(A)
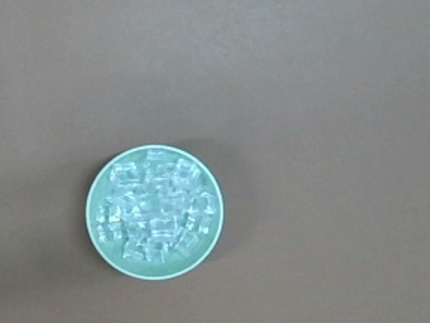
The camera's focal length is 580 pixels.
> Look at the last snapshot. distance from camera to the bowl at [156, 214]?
58.1 centimetres or so.
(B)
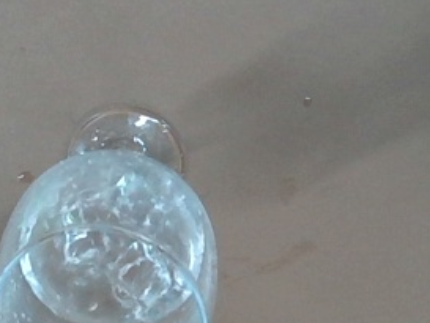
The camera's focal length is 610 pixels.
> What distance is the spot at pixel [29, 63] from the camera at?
Depth: 34.0 centimetres.
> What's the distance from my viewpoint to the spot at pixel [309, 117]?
Maybe 36.2 centimetres.
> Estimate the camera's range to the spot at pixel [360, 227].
Roughly 38.2 centimetres from the viewpoint.
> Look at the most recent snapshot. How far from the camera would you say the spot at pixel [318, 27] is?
It's roughly 35.0 centimetres from the lens.
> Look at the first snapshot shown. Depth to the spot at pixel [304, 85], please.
Around 61.9 centimetres.
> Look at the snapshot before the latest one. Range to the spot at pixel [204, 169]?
Roughly 57.1 centimetres from the viewpoint.
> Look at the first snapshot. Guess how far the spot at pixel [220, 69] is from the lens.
60.6 centimetres, roughly.
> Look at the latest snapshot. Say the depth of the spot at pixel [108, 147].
About 35.3 centimetres.
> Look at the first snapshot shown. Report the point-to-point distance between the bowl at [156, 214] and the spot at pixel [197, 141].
They're about 9.0 centimetres apart.
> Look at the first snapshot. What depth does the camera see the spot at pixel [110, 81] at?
I'd estimate 59.4 centimetres.
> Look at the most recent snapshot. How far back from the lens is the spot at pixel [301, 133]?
Maybe 36.4 centimetres.
